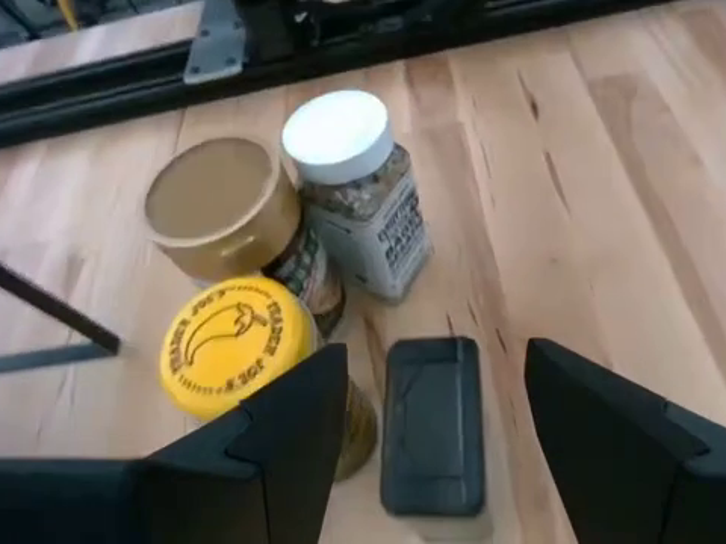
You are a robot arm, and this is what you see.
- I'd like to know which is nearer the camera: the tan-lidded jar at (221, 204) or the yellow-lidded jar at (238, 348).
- The yellow-lidded jar
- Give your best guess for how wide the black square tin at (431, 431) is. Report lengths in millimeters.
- Around 31 millimeters
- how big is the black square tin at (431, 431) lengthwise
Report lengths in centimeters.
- Around 5.6 centimeters
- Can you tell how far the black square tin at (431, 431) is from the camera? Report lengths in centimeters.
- Around 15.2 centimeters
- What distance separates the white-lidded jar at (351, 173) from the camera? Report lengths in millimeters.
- Around 195 millimeters
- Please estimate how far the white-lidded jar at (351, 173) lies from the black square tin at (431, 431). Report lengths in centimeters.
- Around 10.3 centimeters
